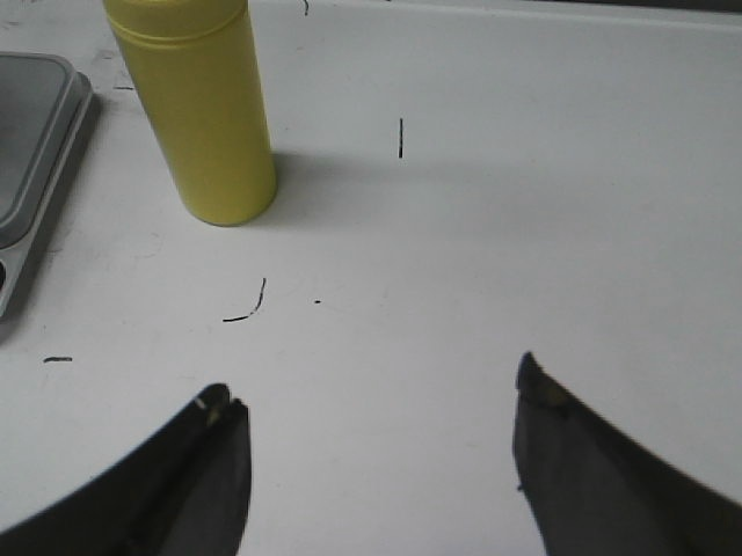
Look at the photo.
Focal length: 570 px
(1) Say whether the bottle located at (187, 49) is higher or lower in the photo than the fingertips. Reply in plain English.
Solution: The bottle located at (187, 49) is higher in the photo.
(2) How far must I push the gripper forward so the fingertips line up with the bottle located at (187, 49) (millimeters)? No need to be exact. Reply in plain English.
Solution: The bottle located at (187, 49): 168 mm.
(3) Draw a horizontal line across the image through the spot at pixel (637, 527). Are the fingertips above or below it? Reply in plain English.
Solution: In the image, the fingertips are above the spot at pixel (637, 527).
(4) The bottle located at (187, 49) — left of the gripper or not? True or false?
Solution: true
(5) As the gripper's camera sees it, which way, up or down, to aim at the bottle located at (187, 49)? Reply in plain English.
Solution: Head up to aim at the bottle located at (187, 49).
